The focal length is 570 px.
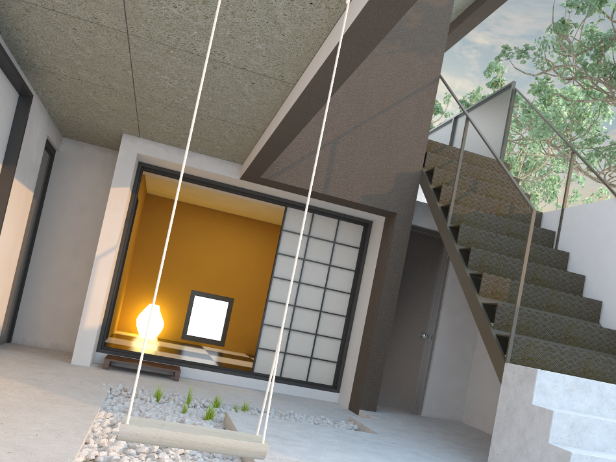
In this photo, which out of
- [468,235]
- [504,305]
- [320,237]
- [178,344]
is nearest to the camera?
[504,305]

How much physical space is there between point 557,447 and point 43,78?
169 inches

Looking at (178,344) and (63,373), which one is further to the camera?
(178,344)

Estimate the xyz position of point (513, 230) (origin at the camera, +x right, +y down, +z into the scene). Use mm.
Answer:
(1879, -1, 5261)

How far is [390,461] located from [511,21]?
1890cm

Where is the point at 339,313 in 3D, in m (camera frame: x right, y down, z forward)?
(0.35, 0.91, 6.32)

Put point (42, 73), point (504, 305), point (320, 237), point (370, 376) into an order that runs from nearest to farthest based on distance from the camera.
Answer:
point (504, 305) < point (42, 73) < point (370, 376) < point (320, 237)

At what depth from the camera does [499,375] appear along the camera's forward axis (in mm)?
3750

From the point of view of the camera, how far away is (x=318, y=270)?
6.31 m

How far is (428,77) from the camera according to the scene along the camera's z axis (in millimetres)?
6003

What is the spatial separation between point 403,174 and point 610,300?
2251 millimetres

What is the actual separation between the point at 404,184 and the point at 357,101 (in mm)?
936

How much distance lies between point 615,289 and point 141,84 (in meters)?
3.90

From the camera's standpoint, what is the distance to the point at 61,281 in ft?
19.5

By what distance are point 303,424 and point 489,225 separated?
8.16 ft

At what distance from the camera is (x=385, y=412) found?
221 inches

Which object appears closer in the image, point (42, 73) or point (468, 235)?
point (42, 73)

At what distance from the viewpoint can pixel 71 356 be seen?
562 centimetres

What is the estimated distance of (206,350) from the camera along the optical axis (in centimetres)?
783

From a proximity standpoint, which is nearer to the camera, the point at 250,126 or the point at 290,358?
the point at 250,126

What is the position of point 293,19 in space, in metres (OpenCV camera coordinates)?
(-0.07, -1.00, 2.82)

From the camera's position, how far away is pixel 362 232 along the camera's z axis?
6479 millimetres

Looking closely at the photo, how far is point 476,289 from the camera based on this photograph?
4.36m
